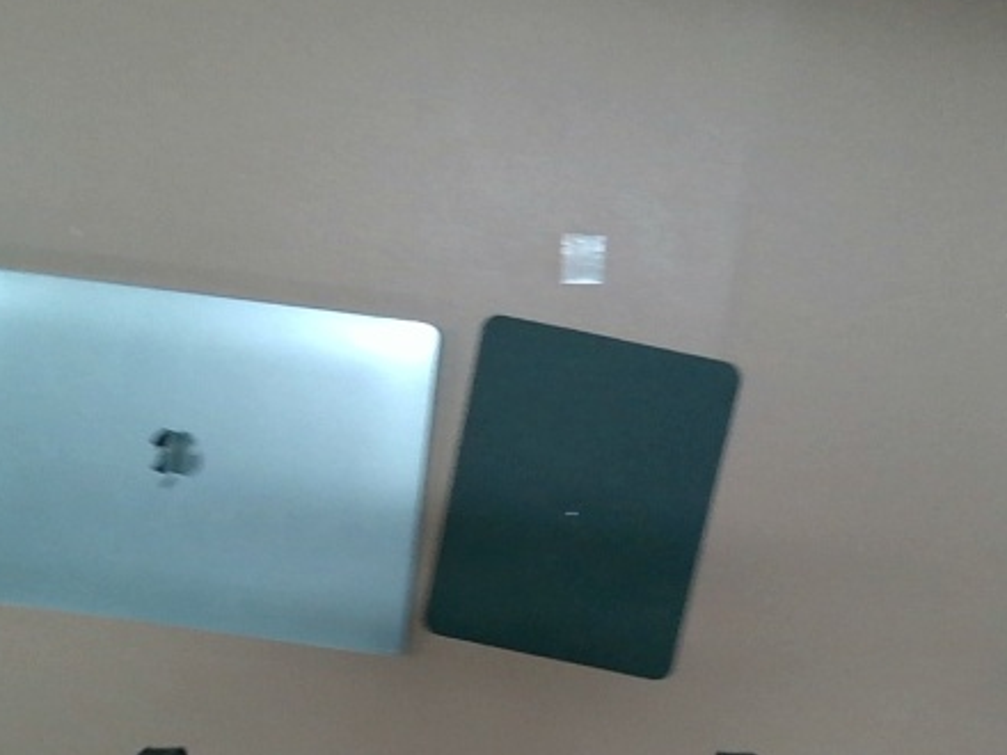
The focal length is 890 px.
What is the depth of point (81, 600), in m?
0.564
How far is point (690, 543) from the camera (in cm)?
55.7
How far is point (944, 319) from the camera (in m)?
0.540
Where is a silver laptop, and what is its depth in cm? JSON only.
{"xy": [168, 456], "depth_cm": 54.9}
